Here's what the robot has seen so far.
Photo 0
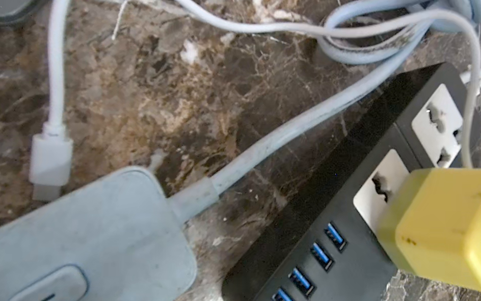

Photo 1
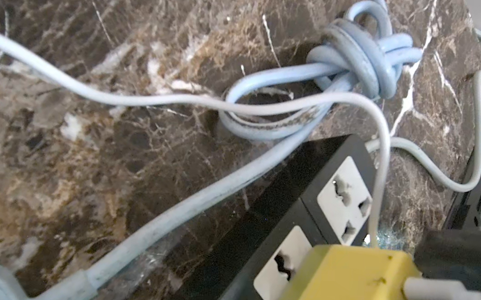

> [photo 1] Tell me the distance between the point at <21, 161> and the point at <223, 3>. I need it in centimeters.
11.5 centimeters
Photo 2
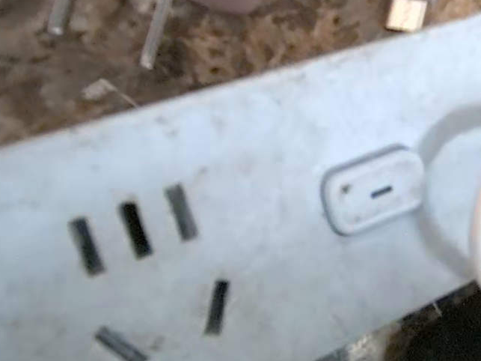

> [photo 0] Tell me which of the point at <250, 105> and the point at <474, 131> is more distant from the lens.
the point at <474, 131>
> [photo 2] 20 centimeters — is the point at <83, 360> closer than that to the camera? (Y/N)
Y
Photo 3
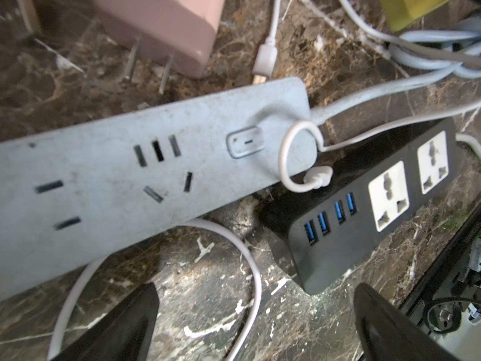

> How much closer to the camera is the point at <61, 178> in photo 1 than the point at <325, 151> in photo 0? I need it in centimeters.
5.8 centimeters
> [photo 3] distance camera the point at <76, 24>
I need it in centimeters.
8.9 centimeters
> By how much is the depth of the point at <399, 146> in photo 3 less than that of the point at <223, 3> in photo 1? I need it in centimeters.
3.9 centimeters
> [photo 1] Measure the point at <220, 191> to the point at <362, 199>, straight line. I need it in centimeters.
8.3 centimeters
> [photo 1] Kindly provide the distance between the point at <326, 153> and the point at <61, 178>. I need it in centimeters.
12.1 centimeters
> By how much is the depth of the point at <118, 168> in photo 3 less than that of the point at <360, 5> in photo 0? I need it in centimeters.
9.5 centimeters
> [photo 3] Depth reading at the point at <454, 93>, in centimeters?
18.5 centimeters
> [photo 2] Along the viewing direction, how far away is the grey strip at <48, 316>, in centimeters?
7.5 centimeters
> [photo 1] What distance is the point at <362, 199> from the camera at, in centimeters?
16.3 centimeters
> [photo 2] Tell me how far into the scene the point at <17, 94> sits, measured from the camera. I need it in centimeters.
9.9 centimeters
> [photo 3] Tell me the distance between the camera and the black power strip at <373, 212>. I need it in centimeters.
12.1 centimeters
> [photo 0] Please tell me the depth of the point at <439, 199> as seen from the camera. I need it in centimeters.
12.5 centimeters
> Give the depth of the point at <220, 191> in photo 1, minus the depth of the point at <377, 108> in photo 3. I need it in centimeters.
-2.7 centimeters
